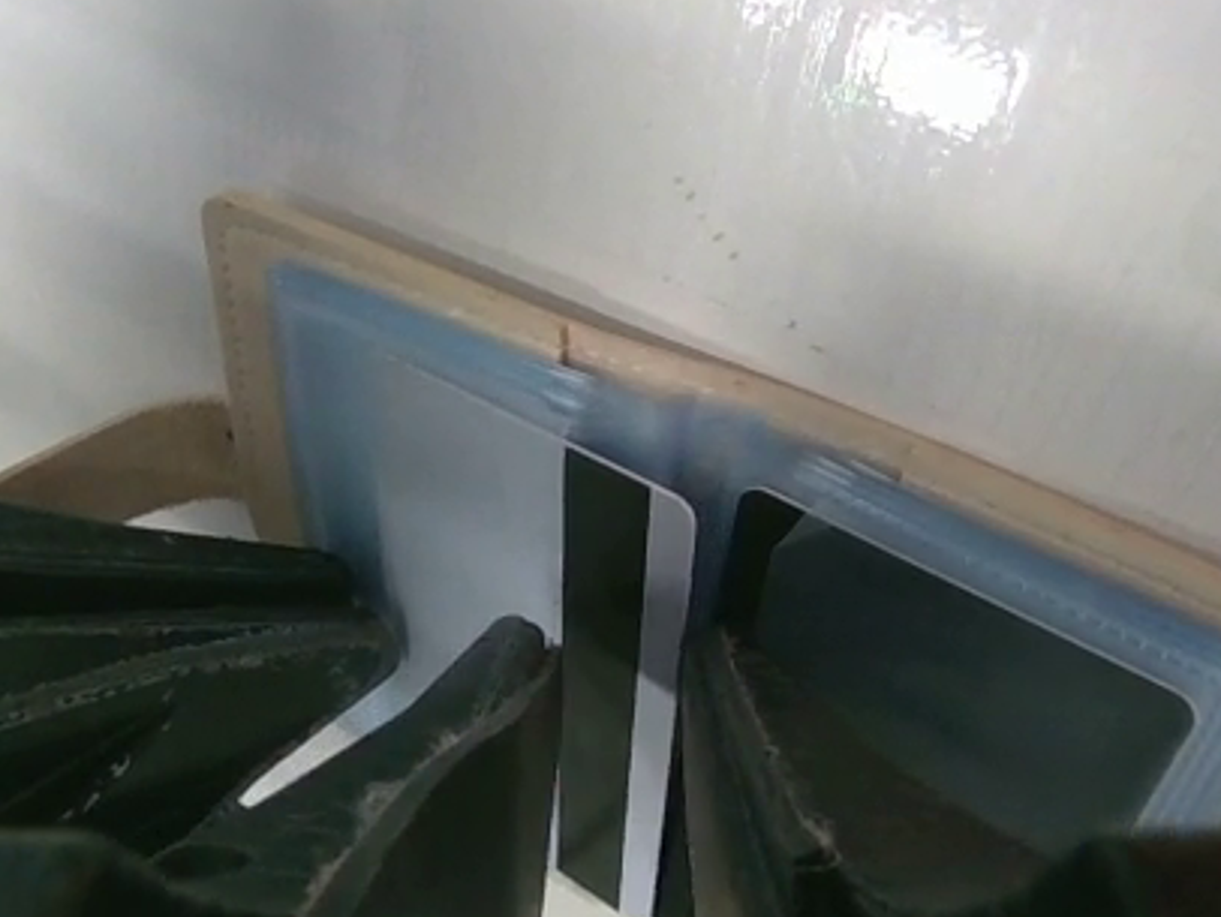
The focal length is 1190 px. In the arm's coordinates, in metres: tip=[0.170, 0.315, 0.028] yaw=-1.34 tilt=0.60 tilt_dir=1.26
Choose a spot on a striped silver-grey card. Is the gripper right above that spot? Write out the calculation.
Striped silver-grey card: at (663, 590)
Spot straight below the gripper: (657, 603)
Error right in the picture ≈ 0.000 m
Error up in the picture ≈ 0.002 m
Picture right, in the arm's axes = (cos(yaw), sin(yaw)) = (cos(-1.34), sin(-1.34)) = (0.229, -0.973)
Picture up, in the arm's axes = (-sin(yaw), cos(yaw)) = (0.973, 0.229)
Move = error right · picture right + error up · picture up = 0.000 · (0.229, -0.973) + 0.002 · (0.973, 0.229) = (0.002, 0.000) m
New position = tip + move = (0.170, 0.315) + (0.002, 0.000) = (0.172, 0.315) m
Distance to move = √(0.002² + 0.000²) = 0.002 m
Lined up (within 0.02 m)? 0.002 < 0.02, so yes
